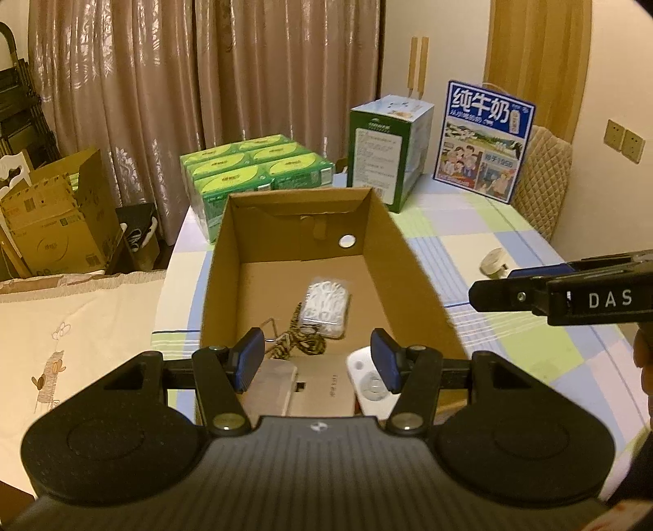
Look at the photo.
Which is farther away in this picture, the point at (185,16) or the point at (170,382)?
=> the point at (185,16)
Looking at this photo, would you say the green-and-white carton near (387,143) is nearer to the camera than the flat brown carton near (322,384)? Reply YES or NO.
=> NO
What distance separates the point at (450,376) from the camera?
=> approx. 8.7 cm
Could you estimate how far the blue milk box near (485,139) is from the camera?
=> approx. 62.1 cm
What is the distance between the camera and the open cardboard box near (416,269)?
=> approx. 30.8 cm
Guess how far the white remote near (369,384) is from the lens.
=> approx. 27.6 cm
